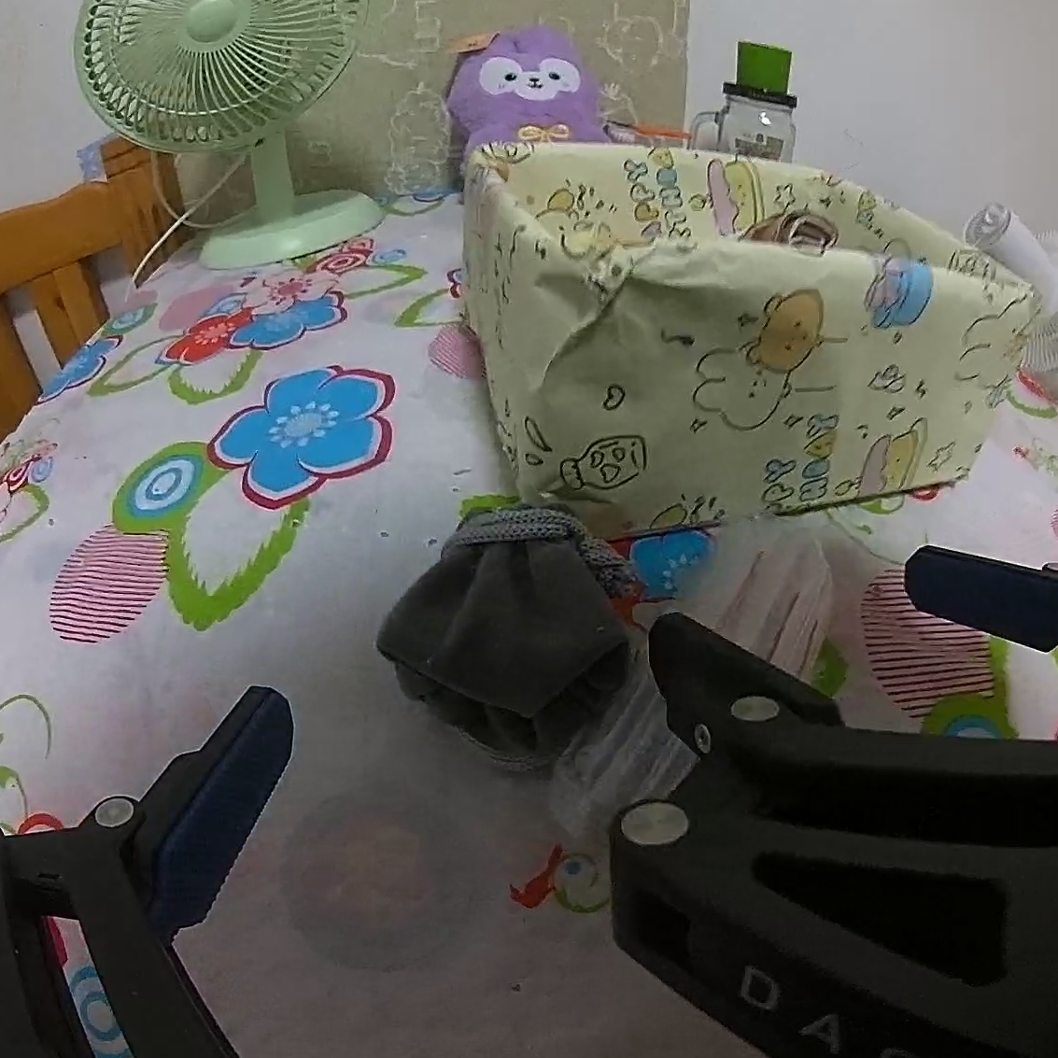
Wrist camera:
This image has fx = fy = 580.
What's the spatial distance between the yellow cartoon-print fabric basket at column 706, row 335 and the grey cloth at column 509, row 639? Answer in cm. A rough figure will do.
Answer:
8
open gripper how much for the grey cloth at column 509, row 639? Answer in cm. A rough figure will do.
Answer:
5
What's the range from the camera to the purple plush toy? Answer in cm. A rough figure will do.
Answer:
39
